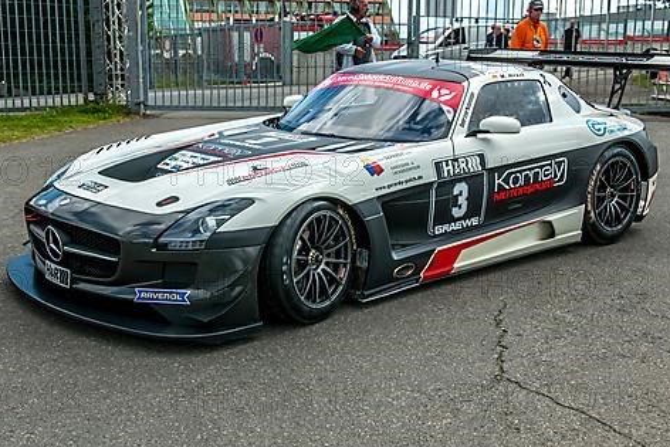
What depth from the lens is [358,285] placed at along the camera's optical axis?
16.1 feet

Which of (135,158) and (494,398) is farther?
(135,158)

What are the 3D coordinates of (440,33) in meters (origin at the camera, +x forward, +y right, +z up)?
(13.96, 1.69, 3.04)

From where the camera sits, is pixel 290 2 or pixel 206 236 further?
pixel 290 2

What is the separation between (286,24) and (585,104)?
328 inches

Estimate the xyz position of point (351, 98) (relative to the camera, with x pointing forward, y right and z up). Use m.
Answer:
(5.84, 0.11, 0.84)

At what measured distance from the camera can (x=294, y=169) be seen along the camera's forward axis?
15.4ft

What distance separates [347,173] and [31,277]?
1.87 m

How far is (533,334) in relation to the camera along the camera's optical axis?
462 cm

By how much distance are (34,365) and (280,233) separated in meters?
1.33

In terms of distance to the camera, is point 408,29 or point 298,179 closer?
point 298,179

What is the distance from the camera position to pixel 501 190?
5605mm

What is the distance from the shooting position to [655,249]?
6387 mm

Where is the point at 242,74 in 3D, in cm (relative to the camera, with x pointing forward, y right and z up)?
(1432, -153, 246)

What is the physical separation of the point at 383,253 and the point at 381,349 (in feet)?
2.40

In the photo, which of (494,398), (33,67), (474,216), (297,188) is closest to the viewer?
(494,398)

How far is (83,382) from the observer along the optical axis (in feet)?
12.6

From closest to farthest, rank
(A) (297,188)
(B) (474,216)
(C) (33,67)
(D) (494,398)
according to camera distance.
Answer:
1. (D) (494,398)
2. (A) (297,188)
3. (B) (474,216)
4. (C) (33,67)

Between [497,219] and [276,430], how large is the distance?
2658mm

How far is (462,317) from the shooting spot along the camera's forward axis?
4.85 m

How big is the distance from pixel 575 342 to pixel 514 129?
1.51m

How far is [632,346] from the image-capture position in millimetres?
4470

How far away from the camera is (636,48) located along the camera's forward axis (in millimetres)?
14327
